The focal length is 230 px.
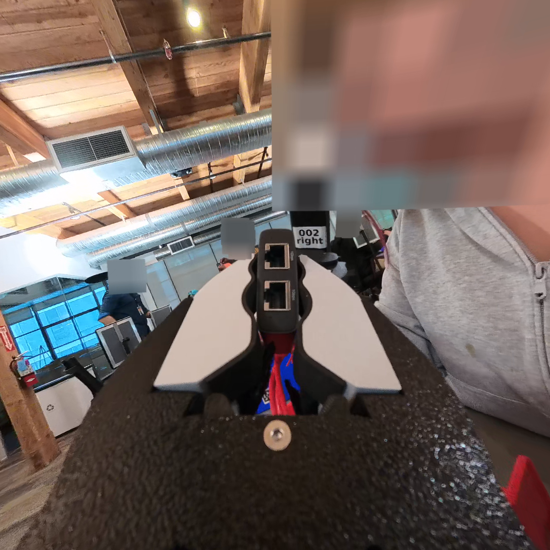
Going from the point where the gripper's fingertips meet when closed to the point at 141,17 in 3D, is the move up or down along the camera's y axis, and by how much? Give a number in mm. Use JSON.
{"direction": "up", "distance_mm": 2182}

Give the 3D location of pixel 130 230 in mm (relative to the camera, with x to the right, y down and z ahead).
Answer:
(-2791, -853, 4447)

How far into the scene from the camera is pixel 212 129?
2548mm

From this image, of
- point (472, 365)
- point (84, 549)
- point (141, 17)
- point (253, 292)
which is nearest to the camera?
point (84, 549)

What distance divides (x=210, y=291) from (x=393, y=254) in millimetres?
358

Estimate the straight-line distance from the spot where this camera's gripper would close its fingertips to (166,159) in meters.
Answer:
2.94

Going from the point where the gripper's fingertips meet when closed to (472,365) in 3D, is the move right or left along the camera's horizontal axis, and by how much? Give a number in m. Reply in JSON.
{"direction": "right", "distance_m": 0.219}

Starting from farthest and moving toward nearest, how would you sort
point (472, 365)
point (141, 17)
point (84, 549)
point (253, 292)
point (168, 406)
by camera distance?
point (141, 17) → point (472, 365) → point (253, 292) → point (168, 406) → point (84, 549)

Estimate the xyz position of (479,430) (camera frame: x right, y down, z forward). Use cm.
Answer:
(24.3, 18.5, 27.4)

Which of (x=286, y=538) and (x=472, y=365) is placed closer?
(x=286, y=538)

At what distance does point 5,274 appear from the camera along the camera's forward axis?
145.68 inches

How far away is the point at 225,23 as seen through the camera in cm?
229.1

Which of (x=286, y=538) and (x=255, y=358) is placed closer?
(x=286, y=538)

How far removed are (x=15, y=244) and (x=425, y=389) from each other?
223.08 inches

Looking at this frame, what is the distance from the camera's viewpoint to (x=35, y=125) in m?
2.48

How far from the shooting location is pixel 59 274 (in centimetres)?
394.3

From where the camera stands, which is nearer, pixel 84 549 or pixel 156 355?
pixel 84 549

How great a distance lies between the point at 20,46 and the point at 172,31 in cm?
120.7

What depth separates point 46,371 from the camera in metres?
4.05

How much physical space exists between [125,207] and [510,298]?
5.55 m

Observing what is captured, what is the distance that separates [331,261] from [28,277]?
5.40 meters

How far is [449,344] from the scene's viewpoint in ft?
0.92

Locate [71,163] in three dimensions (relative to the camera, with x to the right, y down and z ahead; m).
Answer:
(-1.877, -1.028, 2.131)

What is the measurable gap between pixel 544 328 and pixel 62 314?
6.68 metres

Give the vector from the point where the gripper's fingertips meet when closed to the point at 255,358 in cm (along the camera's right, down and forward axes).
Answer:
(-0.7, 3.7, -6.8)

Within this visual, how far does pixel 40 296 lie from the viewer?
448.5 cm

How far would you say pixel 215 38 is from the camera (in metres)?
2.37
